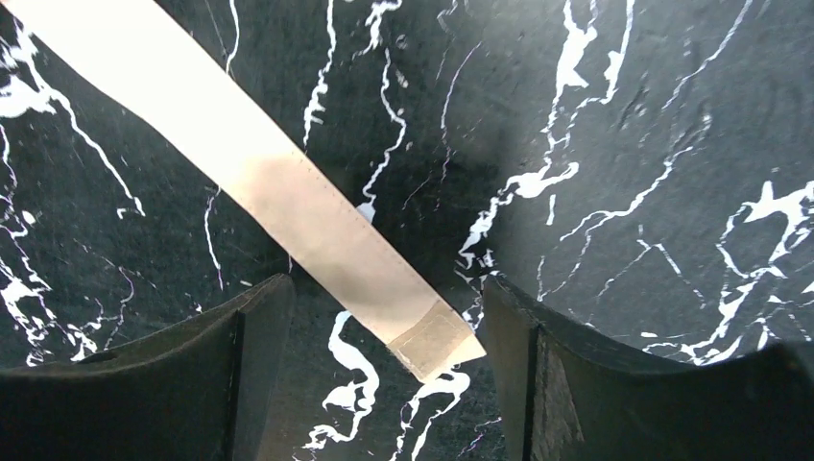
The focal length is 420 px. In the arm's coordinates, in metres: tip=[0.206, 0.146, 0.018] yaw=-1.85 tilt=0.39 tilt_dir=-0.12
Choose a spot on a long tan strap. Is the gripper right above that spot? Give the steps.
Long tan strap: pixel (117, 38)
Spot straight below the gripper: (387, 272)
Offset right in the image ≈ -0.077 m
Offset up in the image ≈ 0.079 m
Image right, in the arm's axes = (cos(yaw), sin(yaw)) = (cos(-1.85), sin(-1.85)) = (-0.276, -0.961)
Image up, in the arm's axes = (-sin(yaw), cos(yaw)) = (0.961, -0.276)
Move = offset right · image right + offset up · image up = -0.077 · (-0.276, -0.961) + 0.079 · (0.961, -0.276) = (0.097, 0.052) m
New position = tip + move = (0.206, 0.146) + (0.097, 0.052) = (0.303, 0.198) m
Distance to move = √(0.097² + 0.052²) = 0.110 m
Lined up (within 0.02 m)? 0.110 ≥ 0.02, so no
